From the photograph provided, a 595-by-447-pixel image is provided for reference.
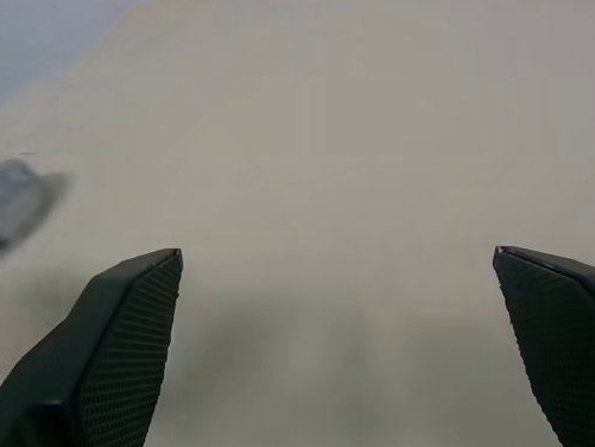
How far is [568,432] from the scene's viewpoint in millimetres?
79

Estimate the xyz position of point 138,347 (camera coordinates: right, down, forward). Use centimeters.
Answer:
(-2.6, 2.0, 7.6)

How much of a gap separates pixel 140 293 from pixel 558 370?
0.071 meters

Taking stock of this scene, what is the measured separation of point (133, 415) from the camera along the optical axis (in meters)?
0.074

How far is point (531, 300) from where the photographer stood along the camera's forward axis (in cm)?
8.9

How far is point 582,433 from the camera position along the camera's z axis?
0.246ft

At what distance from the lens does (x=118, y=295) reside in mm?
73

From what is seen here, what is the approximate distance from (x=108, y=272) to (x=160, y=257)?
1.3 cm

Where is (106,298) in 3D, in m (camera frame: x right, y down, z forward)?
(-0.029, 0.012, 0.072)

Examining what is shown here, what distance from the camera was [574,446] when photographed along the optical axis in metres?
0.077

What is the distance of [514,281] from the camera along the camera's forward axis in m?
0.096

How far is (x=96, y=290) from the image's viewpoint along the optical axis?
7.4 centimetres

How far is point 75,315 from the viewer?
68 millimetres

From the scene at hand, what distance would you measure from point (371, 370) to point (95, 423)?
0.118m

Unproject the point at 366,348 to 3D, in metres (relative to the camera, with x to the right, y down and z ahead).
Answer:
(0.025, 0.046, 0.173)

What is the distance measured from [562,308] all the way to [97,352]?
7.3 cm
